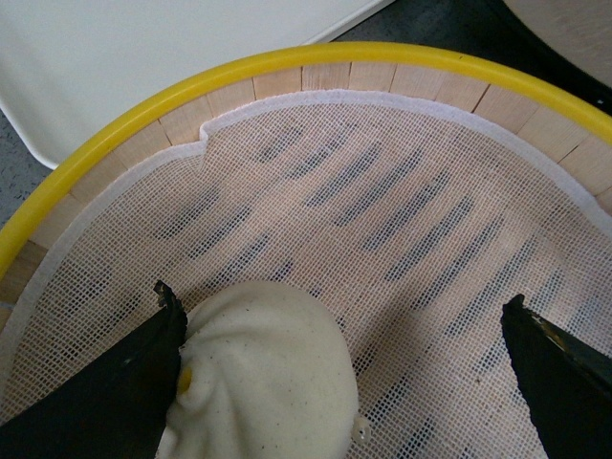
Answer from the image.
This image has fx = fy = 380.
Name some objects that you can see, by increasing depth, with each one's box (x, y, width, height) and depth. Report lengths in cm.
bamboo steamer basket: [0, 43, 612, 286]; 12.2 cm
white mesh steamer cloth: [0, 91, 612, 367]; 13.9 cm
white plastic tray: [0, 0, 392, 168]; 20.5 cm

